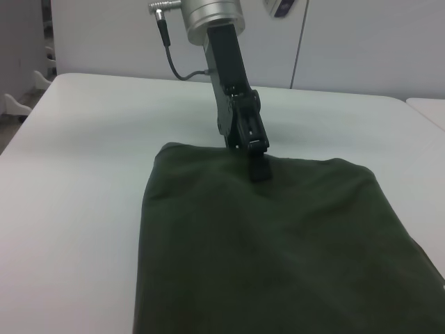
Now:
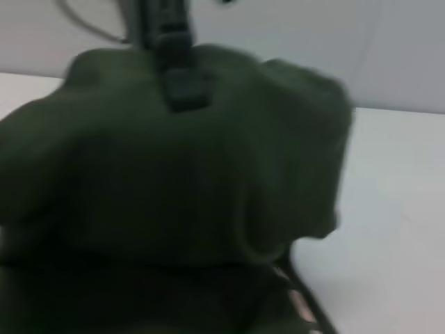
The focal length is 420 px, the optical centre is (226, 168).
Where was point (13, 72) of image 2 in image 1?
[133, 75]
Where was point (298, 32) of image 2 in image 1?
[428, 18]
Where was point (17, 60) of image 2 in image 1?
[137, 64]
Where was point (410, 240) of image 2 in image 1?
out of view
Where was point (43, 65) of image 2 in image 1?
[160, 68]
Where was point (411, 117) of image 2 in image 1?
out of view
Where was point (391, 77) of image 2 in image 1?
out of view
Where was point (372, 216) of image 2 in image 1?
out of view
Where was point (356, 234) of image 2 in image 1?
out of view
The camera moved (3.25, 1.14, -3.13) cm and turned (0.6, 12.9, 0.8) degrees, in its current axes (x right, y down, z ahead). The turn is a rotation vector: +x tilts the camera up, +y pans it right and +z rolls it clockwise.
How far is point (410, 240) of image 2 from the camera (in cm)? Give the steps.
Match in image 1: out of view, so can't triangulate
Depth by eye ≈ 47.2 cm
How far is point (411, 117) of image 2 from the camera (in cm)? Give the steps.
Match in image 1: out of view, so can't triangulate
Depth by eye ≈ 99.1 cm
